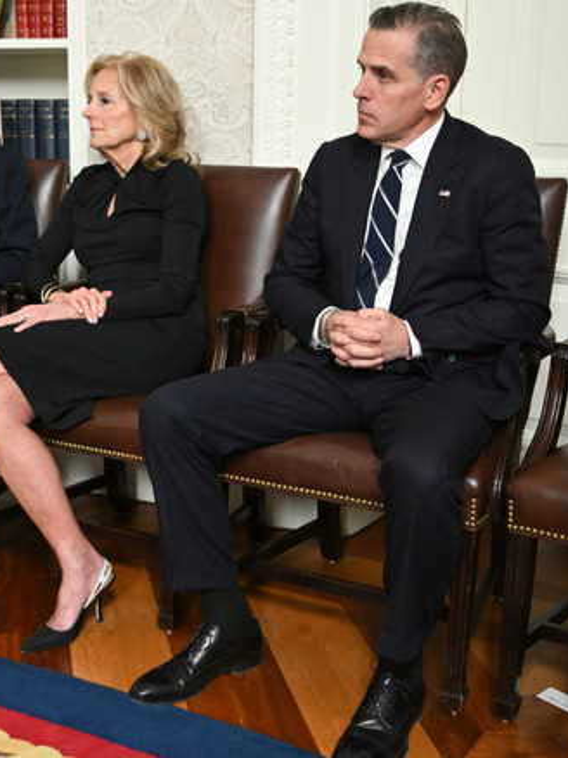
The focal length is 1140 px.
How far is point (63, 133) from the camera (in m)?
3.551
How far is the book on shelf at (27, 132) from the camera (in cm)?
356.2
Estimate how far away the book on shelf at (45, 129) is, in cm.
354.9
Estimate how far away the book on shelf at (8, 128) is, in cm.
359.2
